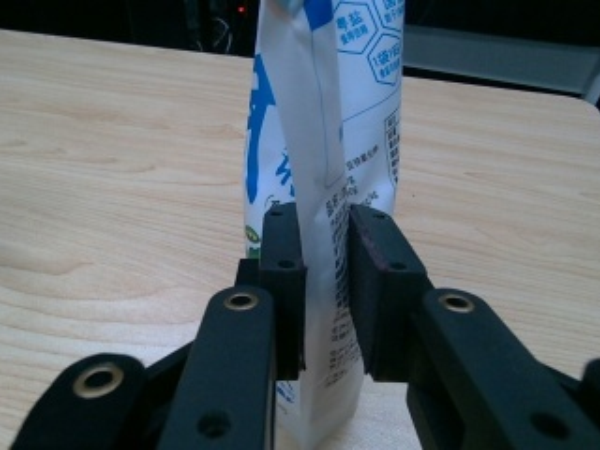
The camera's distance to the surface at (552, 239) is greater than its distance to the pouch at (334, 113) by 7in.
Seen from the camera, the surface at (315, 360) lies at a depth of 4in.
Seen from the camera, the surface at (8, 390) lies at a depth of 7in.
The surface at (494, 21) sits 53in from the camera.
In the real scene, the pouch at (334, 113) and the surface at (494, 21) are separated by 61in, point to point.
